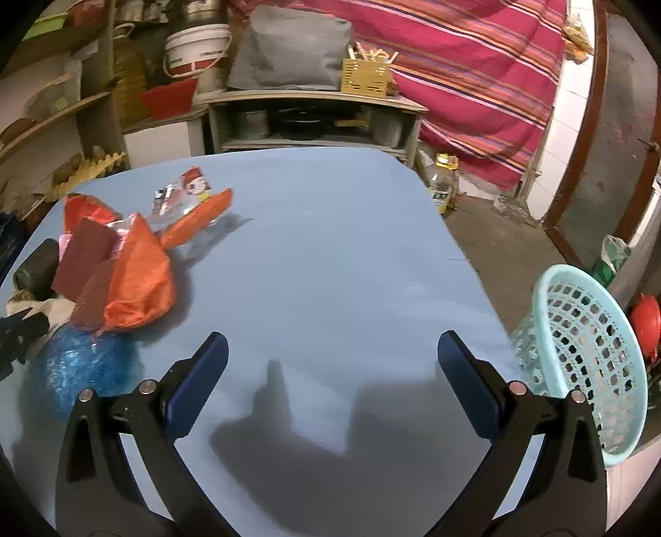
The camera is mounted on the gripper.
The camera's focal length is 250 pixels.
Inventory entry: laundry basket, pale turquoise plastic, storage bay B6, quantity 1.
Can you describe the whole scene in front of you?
Your dark gripper is over a light blue table, with a pile of crumpled wrappers and plastic on the left side. Behind it are cluttered shelves and a pink striped cloth hanging on the wall. A pale plastic basket with holes sits to the right, near a door.
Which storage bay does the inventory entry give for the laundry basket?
The entry gives storage bay B6.
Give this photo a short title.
Gripper Over a Cluttered Blue Table
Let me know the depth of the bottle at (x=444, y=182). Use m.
1.073 meters
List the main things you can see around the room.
Blue-topped table, crumpled wrappers, plastic basket, shelves, striped cloth, bottle, bucket
